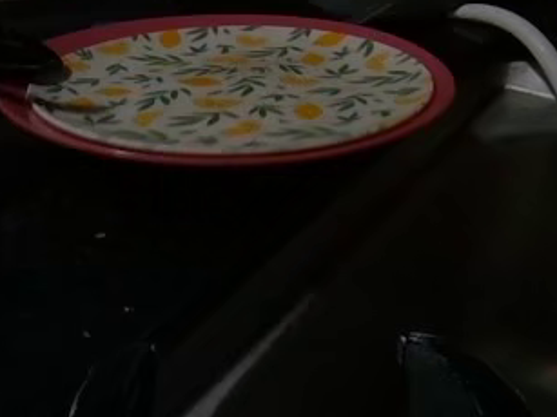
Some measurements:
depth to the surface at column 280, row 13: 485 mm
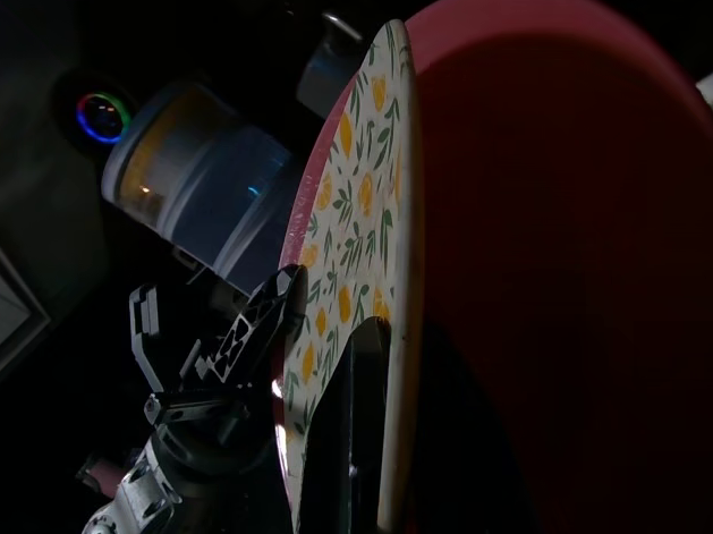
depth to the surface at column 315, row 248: 199 mm
